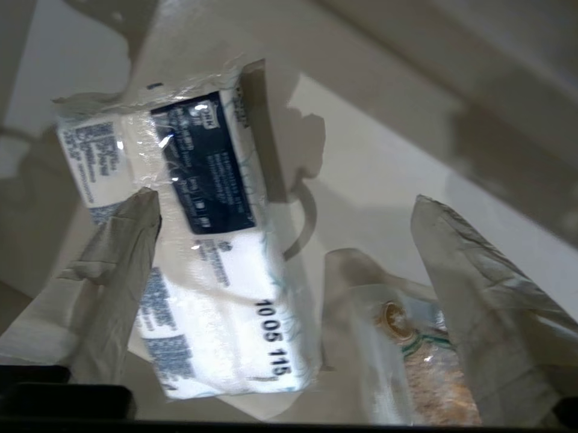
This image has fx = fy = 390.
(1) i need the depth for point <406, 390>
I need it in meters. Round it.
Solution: Looks like 0.19 m.
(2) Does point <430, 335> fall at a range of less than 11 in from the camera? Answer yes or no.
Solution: Yes
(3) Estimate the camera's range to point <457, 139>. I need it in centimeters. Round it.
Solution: Close to 21 cm.
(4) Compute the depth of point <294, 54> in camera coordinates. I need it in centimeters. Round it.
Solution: Maybe 20 cm.
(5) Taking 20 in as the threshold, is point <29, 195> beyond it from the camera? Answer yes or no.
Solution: No
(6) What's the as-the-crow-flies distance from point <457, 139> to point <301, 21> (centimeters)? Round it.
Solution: About 10 cm, straight-line.
